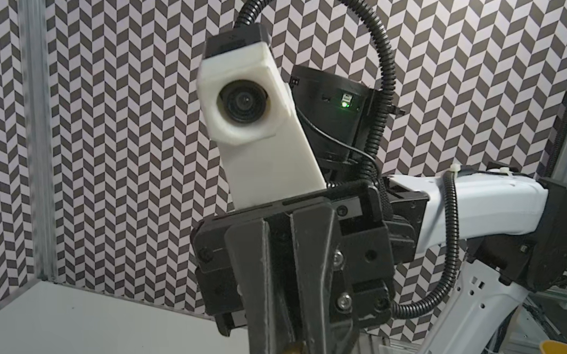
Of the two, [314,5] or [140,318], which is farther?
[140,318]

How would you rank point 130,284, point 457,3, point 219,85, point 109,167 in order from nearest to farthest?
1. point 219,85
2. point 457,3
3. point 109,167
4. point 130,284

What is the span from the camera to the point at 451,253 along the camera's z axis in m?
0.299

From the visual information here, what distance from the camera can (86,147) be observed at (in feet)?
2.484

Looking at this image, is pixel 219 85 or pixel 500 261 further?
pixel 500 261

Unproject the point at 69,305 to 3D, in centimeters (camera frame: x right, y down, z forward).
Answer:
(-43.5, 25.0, 71.2)

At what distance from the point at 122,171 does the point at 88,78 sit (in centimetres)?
18.8

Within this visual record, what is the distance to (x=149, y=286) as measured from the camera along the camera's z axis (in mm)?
831

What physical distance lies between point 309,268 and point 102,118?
0.722m

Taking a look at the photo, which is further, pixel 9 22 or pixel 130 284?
pixel 130 284

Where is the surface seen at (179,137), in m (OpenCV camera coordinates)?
(-0.210, -0.072, 0.734)

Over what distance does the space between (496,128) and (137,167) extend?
711mm

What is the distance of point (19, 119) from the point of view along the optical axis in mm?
702

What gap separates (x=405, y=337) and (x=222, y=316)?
0.715m

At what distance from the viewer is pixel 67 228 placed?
31.94 inches

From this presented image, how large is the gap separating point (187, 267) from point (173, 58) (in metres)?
0.427

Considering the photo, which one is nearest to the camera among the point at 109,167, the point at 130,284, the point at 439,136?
the point at 439,136

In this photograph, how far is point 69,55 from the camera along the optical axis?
706 mm

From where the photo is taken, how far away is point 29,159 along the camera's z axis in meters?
0.741

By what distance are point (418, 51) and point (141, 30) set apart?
514 millimetres

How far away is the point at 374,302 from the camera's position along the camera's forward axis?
0.597ft

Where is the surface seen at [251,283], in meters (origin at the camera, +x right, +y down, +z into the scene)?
(-0.013, 0.041, 0.144)

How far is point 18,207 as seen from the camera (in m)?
0.732
